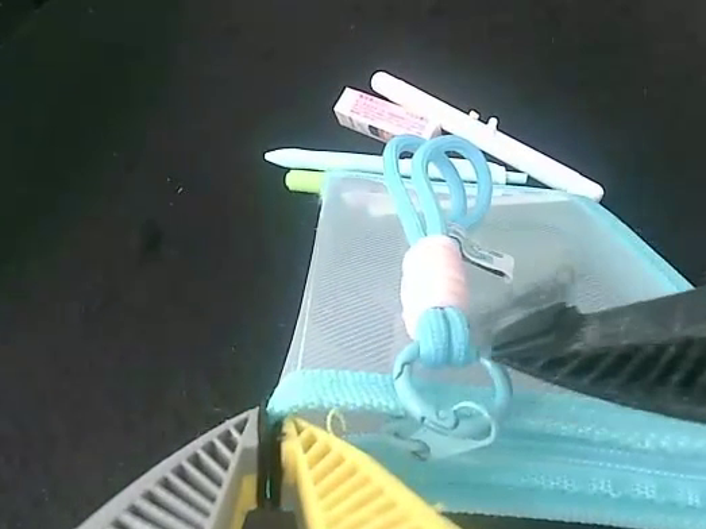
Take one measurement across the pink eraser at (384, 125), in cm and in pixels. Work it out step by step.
Actual span: about 2.1 cm
Opposite edges: (379, 140), (393, 105)
Span in the image = sqrt((393 - 379)^2 + (140 - 105)^2) = 38 px
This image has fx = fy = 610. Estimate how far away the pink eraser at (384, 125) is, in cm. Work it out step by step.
Distance from the camera = focal length * actual span / span in the image = 610 * 2.1 / 38 = 33.7 cm
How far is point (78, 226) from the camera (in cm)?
40.3
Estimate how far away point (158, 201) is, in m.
0.390
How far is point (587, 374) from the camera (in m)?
0.151
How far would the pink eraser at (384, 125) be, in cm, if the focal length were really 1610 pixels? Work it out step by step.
Distance from the camera = focal length * actual span / span in the image = 1610 * 2.1 / 38 = 89.0 cm
